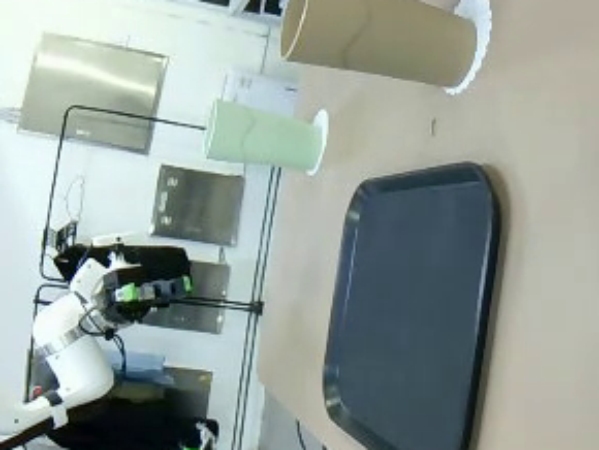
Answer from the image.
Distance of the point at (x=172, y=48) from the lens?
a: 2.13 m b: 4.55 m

b

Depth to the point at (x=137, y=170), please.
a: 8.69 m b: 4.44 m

b

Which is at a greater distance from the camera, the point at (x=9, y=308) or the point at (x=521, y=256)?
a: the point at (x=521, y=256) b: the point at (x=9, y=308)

b

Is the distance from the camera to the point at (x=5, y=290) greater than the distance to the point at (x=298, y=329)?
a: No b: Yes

b

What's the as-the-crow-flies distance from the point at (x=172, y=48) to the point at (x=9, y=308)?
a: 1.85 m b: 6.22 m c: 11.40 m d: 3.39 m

a

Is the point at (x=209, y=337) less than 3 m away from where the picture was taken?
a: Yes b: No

b

